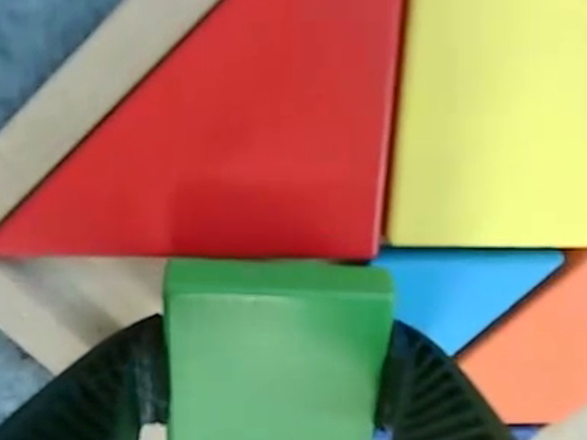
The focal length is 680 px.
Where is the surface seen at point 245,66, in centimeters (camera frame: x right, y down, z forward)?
(-0.7, -2.3, 10.3)

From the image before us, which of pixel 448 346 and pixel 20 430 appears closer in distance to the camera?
pixel 20 430

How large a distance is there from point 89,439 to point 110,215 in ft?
0.12

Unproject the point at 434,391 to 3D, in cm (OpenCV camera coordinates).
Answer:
(2.1, 2.5, 10.3)

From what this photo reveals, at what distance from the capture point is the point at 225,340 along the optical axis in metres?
0.11

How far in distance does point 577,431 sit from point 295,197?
77 millimetres

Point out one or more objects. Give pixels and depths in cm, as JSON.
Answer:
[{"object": "red triangle", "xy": [251, 123], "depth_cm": 10.6}, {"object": "blue triangle", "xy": [460, 290], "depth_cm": 12.4}, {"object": "yellow triangle", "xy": [520, 108], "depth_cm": 10.9}]

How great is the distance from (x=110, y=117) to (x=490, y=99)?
0.06 m

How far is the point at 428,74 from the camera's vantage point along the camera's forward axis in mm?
106

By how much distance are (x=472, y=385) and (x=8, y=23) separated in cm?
9.0

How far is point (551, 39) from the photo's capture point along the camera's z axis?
105mm

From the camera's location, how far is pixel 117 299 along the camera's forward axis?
0.12 m

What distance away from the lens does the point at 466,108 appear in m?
0.11

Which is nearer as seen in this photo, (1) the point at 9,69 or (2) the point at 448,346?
(1) the point at 9,69

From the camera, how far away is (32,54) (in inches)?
4.15

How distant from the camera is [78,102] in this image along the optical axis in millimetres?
104

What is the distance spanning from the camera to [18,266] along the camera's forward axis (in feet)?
0.38
